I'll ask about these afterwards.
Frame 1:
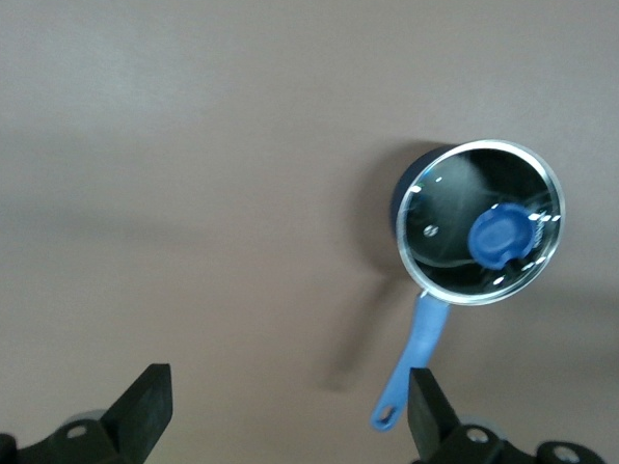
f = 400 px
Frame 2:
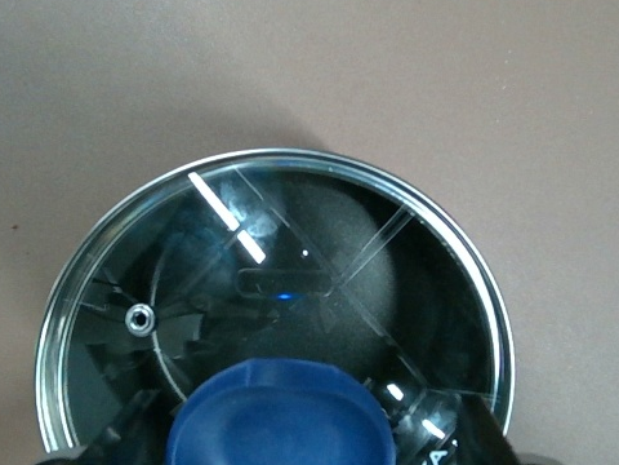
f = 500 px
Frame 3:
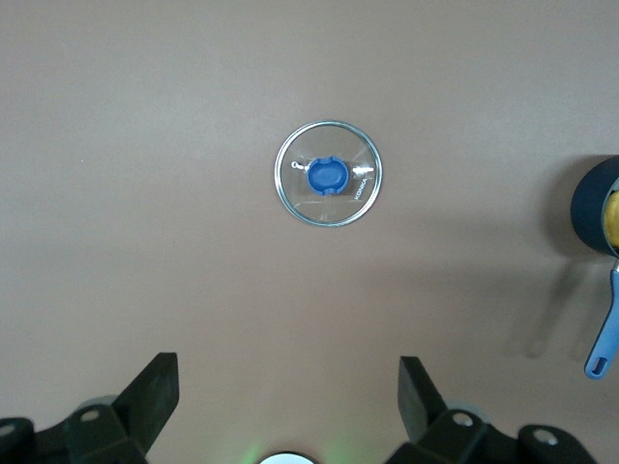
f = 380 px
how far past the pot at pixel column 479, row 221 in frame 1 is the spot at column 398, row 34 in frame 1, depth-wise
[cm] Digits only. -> 8.5
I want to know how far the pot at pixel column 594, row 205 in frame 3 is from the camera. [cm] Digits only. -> 53.0
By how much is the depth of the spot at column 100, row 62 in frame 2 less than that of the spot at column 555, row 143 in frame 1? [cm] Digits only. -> 22.9
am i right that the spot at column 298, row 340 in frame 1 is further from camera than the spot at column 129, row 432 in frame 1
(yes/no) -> yes
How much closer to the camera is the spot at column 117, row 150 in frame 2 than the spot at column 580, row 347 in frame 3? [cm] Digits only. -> 38.5
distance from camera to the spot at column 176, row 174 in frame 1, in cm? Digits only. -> 48.3
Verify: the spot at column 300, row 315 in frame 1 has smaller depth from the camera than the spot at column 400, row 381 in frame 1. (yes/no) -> no
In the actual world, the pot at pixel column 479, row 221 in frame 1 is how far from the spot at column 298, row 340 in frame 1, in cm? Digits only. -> 28.1
